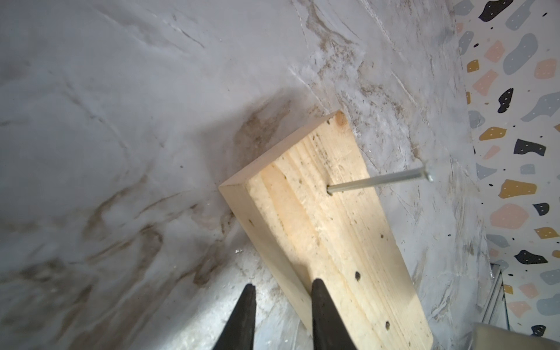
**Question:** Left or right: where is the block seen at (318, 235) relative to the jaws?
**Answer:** right

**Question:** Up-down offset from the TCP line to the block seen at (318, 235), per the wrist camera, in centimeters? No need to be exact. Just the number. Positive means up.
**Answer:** 2

